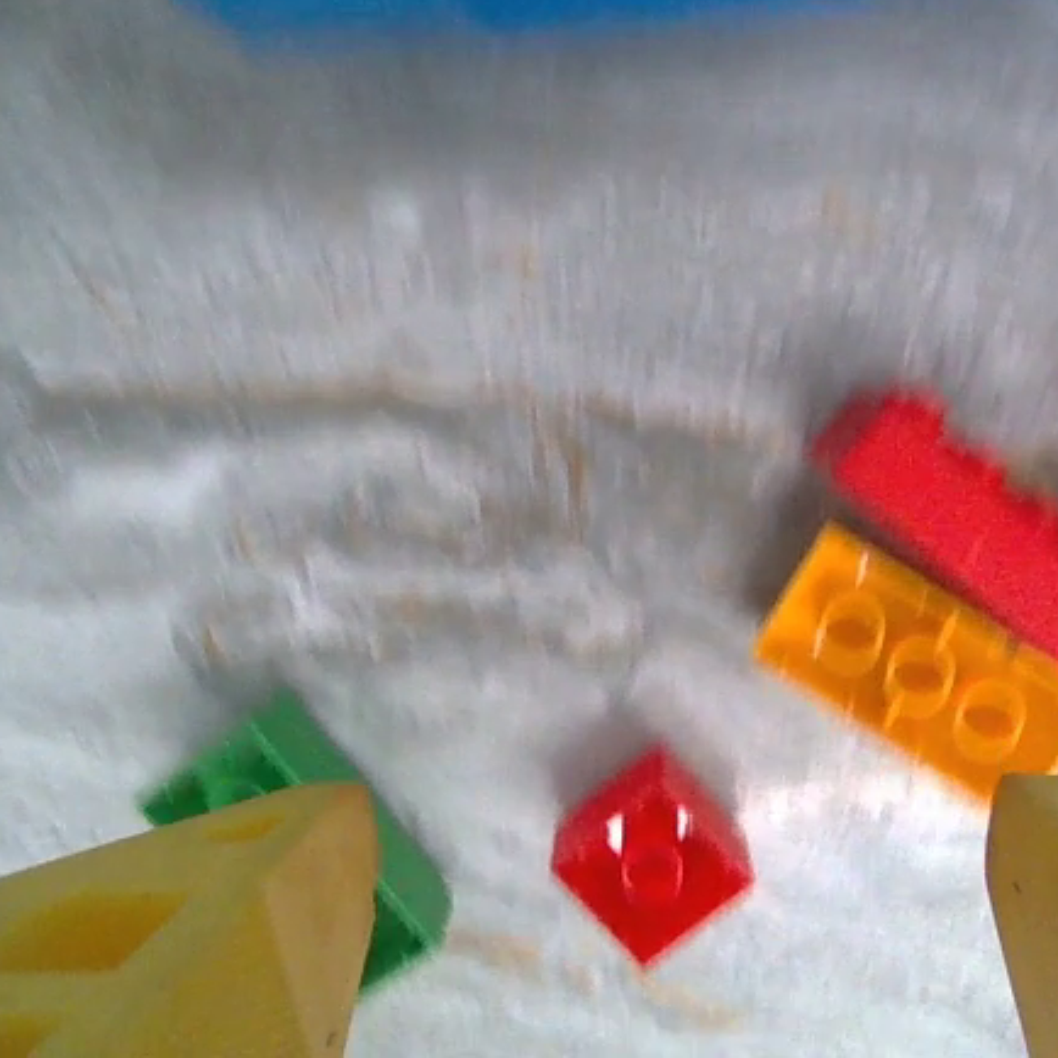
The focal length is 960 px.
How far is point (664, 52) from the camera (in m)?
0.196
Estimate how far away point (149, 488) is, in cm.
20.8
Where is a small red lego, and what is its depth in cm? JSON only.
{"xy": [652, 852], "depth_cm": 20.1}
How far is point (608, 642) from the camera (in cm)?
21.6
